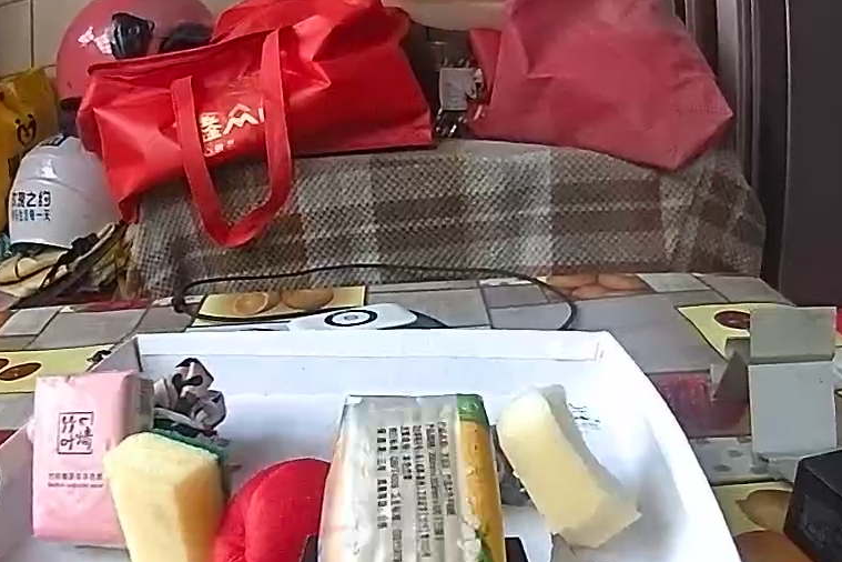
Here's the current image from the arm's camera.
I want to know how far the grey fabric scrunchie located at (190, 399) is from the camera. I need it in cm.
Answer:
about 30.0 centimeters
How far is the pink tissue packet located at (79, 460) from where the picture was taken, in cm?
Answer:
about 25.5 centimeters
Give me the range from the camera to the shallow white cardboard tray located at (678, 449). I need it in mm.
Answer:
about 273 millimeters
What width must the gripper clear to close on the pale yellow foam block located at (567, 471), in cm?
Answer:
about 2.8 centimeters
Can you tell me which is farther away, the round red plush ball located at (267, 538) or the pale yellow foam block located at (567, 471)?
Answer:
the pale yellow foam block
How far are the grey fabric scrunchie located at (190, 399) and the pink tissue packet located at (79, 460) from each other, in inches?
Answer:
about 2.4 inches
